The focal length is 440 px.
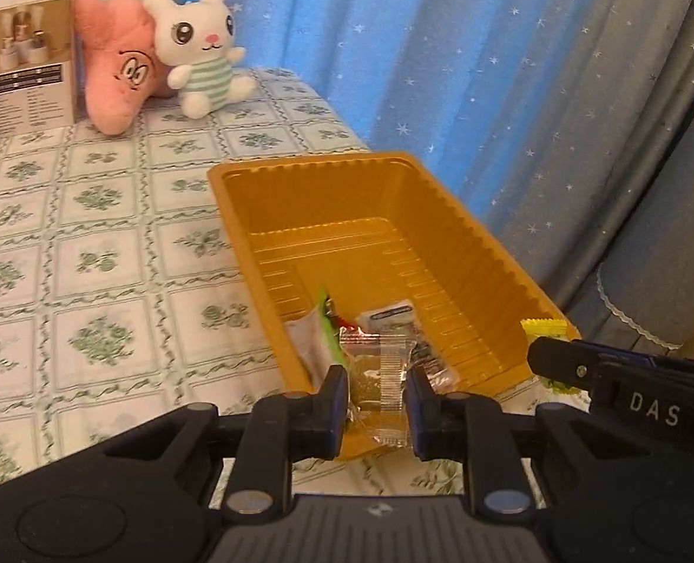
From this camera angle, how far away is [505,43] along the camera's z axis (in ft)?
2.73

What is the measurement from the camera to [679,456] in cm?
5.9

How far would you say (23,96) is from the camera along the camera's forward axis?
16.91 inches

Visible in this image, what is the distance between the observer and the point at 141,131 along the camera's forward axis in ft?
1.66

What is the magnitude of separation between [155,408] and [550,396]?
1.027 ft

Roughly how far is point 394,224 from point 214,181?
0.20m

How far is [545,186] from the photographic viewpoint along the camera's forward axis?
109.7cm

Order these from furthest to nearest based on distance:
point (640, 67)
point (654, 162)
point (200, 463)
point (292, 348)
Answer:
point (654, 162) > point (640, 67) > point (292, 348) > point (200, 463)

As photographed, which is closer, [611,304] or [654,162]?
[654,162]

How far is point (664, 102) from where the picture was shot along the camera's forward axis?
2.846 ft

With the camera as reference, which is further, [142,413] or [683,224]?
[683,224]

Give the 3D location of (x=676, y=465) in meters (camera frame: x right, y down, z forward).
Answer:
(0.058, 0.034, 0.057)

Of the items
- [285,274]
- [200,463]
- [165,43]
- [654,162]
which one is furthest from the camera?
[654,162]

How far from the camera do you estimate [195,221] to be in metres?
0.41

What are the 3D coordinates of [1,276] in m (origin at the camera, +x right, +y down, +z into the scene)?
(-0.314, -0.002, 0.308)

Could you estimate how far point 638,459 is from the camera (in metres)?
0.06

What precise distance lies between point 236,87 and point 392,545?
61.8cm

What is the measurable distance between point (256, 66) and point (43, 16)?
43.6 centimetres

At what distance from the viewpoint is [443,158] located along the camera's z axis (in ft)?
3.40

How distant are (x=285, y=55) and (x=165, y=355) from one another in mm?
674

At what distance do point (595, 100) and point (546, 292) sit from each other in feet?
2.27

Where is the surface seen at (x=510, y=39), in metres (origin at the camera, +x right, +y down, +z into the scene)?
(0.357, -0.540, 0.826)

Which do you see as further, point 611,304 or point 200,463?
point 611,304
